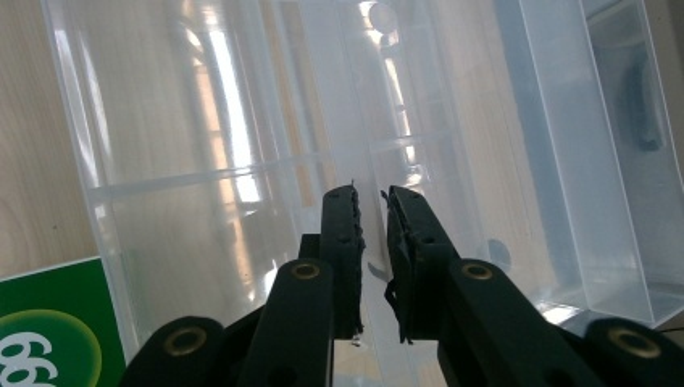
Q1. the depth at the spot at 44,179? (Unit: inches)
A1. about 8.7 inches

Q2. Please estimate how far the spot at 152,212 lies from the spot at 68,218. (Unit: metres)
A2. about 0.048 metres

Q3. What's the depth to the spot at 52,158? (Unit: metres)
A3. about 0.224 metres

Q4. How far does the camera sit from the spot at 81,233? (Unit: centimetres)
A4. about 22.5 centimetres

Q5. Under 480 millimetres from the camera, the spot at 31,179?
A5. yes

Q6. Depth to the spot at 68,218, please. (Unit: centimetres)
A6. about 22.4 centimetres

